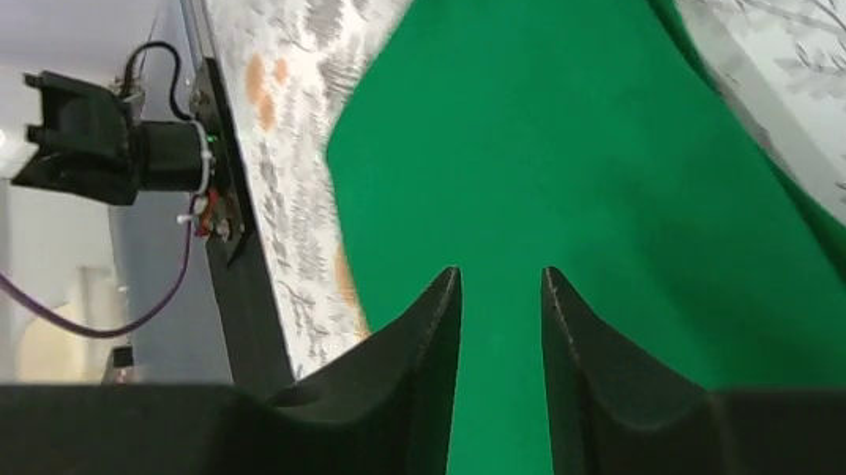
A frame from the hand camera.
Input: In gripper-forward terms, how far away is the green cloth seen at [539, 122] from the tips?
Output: about 3.4 in
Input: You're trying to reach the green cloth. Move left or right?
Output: right
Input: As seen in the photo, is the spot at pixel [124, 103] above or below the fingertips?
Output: above
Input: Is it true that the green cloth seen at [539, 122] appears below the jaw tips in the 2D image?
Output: no
